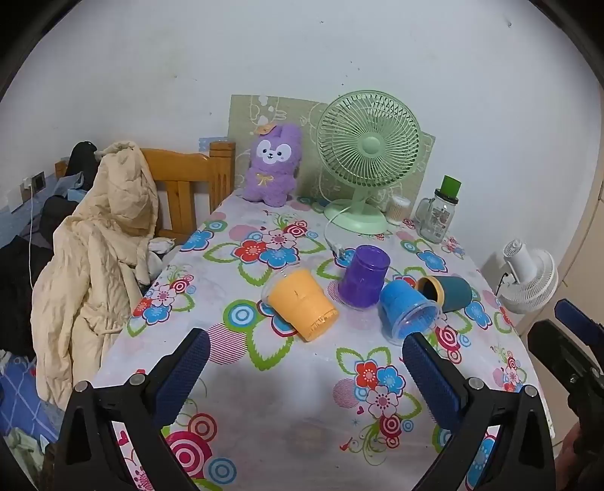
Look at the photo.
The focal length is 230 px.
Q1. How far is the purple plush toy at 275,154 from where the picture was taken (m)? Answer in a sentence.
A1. Seen from the camera, the purple plush toy at 275,154 lies at a depth of 0.529m.

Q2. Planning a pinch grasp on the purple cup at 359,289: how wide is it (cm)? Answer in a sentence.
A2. The span of the purple cup at 359,289 from edge to edge is 5.8cm.

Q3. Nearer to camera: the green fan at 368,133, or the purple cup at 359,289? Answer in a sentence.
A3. In the comparison between the green fan at 368,133 and the purple cup at 359,289, the closer to the camera is the purple cup.

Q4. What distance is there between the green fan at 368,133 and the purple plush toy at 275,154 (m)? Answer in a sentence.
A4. The distance from the green fan at 368,133 to the purple plush toy at 275,154 is 0.248m.

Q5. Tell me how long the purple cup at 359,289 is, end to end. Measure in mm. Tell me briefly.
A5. Tip to tip, the purple cup at 359,289 measures about 93mm.

